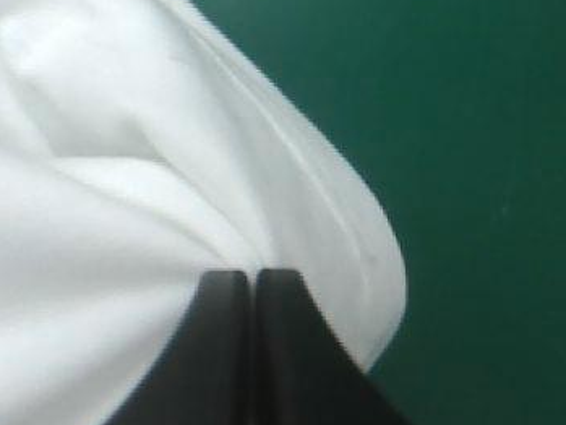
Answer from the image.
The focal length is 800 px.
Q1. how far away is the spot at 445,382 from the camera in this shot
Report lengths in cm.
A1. roughly 23.0 cm

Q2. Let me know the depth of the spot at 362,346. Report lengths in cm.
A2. roughly 17.6 cm

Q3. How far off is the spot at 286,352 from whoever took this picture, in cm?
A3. roughly 9.4 cm

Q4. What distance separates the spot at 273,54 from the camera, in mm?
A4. roughly 203 mm

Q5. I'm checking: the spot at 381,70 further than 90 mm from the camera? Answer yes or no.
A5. yes

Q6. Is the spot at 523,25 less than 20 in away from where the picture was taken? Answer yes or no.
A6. yes

